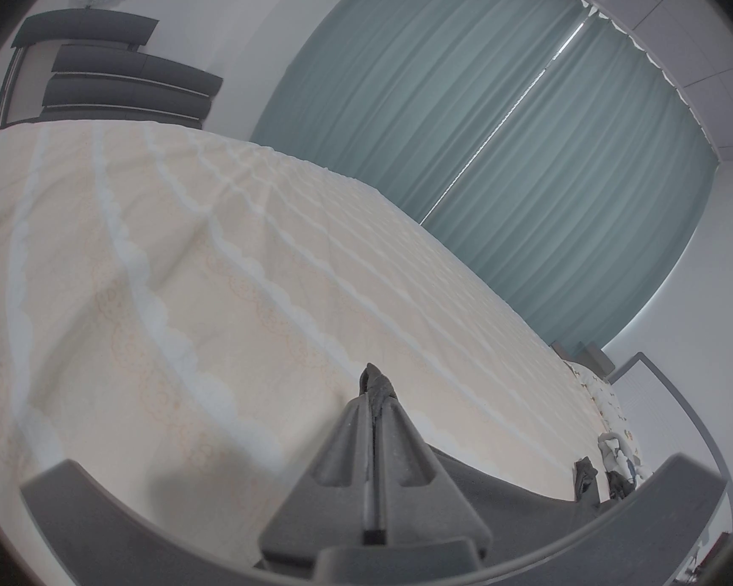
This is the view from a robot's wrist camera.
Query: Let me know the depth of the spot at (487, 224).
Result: roughly 1.22 m
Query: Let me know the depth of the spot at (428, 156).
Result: roughly 1.21 m
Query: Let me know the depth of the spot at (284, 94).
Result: roughly 1.37 m
